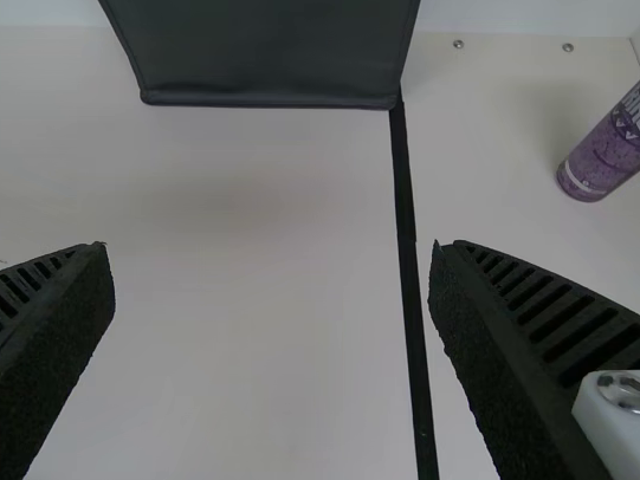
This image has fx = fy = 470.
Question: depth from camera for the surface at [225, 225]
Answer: 47.3 centimeters

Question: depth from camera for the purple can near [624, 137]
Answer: 41.4 centimeters

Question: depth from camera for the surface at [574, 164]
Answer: 48.4 centimeters

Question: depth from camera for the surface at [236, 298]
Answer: 44.4 centimeters

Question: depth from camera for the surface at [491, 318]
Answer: 8.6 centimeters

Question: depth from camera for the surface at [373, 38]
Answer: 45.3 centimeters

